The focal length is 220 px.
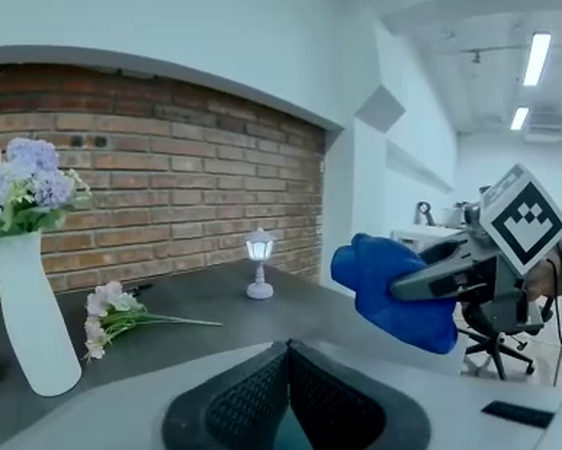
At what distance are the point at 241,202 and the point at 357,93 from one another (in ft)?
2.724

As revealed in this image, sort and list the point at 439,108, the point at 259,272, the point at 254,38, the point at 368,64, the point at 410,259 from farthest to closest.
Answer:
the point at 439,108 → the point at 368,64 → the point at 254,38 → the point at 259,272 → the point at 410,259

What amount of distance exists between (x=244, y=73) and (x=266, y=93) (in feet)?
0.368

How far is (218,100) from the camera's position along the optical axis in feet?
2.518

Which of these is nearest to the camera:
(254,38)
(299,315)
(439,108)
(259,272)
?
(299,315)

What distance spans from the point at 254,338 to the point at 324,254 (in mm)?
933

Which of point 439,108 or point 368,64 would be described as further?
point 439,108

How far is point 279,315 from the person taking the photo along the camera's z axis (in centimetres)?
48.5

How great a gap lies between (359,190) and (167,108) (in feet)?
3.187

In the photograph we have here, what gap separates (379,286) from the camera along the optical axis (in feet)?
0.772

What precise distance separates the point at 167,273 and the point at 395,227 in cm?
217.7

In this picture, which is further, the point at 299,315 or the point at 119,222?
the point at 119,222

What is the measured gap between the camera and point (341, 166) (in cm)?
114.8

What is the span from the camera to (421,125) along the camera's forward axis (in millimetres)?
2098

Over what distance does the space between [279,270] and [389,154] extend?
1566mm

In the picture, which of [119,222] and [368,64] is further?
[368,64]

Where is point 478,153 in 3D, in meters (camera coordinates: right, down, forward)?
(3.944, -1.479, 3.425)

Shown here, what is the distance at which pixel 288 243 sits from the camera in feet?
3.588

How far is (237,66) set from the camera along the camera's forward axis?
65.4 cm

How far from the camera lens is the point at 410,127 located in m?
1.832

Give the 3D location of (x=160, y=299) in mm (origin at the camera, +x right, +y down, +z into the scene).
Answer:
(-322, 198, 522)

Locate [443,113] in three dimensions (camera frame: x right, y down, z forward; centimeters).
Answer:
(270.9, -188.3, 297.4)

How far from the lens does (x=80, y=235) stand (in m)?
0.513
